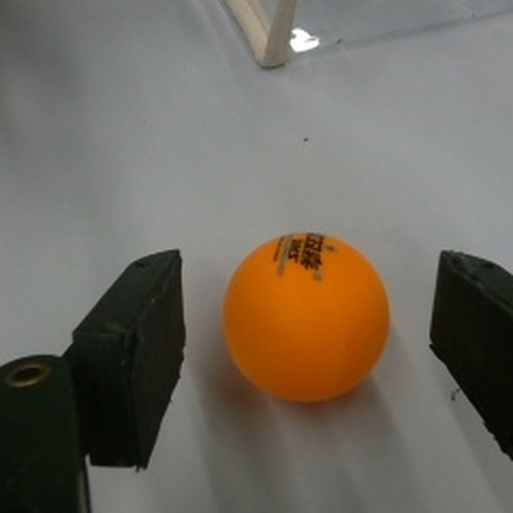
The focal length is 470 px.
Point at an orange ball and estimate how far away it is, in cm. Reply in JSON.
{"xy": [306, 319], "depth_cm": 9.5}
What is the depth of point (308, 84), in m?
0.18
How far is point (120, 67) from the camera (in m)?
0.17
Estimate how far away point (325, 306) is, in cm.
9.6
